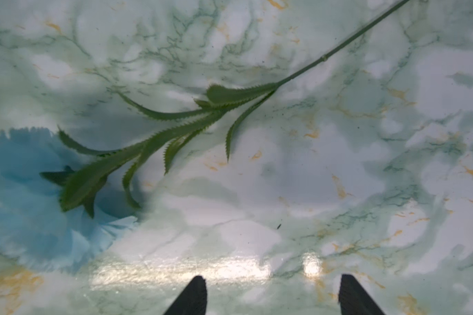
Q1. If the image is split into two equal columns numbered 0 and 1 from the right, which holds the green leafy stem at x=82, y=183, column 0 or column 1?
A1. Column 1.

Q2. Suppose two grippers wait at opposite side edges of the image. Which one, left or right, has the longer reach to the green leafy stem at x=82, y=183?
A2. Right.

